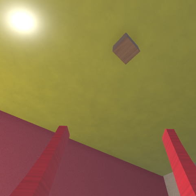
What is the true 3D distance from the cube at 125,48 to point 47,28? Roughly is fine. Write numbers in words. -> Twenty-five centimetres.
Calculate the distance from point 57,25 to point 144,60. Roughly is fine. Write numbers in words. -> Thirty centimetres.
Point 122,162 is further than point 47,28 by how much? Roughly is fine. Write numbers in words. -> Forty-two centimetres.
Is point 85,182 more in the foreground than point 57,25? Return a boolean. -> False
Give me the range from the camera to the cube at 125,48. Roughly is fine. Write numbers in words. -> Thirty-six centimetres.
